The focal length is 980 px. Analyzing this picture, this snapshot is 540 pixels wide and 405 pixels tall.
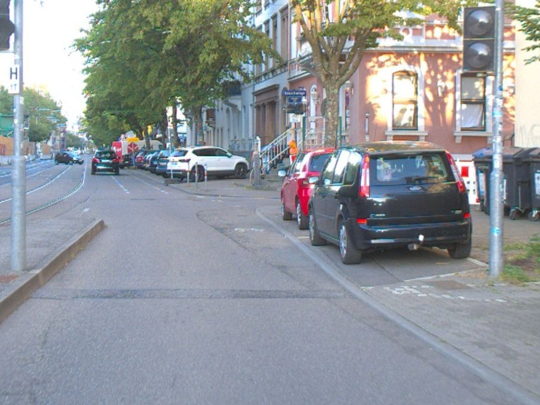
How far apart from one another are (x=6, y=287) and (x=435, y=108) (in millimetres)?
27376

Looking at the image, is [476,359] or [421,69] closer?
[476,359]

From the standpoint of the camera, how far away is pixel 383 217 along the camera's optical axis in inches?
505

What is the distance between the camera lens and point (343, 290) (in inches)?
437

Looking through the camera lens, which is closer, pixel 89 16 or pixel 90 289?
pixel 90 289

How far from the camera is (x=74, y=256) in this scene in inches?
539

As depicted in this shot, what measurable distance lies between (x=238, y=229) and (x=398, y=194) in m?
6.95

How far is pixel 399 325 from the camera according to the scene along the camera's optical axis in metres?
8.99

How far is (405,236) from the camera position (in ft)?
42.1

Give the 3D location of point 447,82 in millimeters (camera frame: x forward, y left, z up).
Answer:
(35256, -6380, 4117)

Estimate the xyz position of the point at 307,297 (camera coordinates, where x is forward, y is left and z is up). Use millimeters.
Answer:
(10455, -399, -957)

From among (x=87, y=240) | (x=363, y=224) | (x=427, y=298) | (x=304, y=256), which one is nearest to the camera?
(x=427, y=298)

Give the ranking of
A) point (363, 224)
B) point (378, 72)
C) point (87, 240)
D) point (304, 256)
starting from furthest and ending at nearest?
point (378, 72)
point (87, 240)
point (304, 256)
point (363, 224)

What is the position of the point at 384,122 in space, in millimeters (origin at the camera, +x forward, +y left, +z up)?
(35031, -4086, 2733)

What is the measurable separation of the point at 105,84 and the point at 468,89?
44.7 meters

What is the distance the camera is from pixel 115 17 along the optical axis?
48.7m

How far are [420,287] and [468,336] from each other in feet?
9.62

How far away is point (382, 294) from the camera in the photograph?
1060 centimetres

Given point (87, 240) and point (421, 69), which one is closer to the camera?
point (87, 240)

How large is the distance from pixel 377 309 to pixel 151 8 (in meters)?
37.5

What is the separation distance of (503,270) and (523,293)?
47.1 inches

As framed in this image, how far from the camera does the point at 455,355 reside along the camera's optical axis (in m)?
7.51

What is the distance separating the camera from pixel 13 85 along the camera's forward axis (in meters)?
10.7
